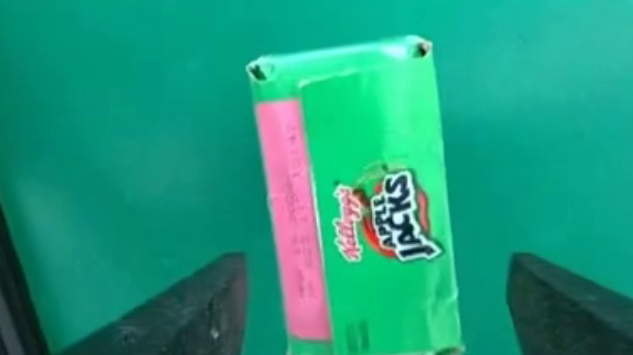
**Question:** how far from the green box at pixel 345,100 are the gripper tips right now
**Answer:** 1.6 in

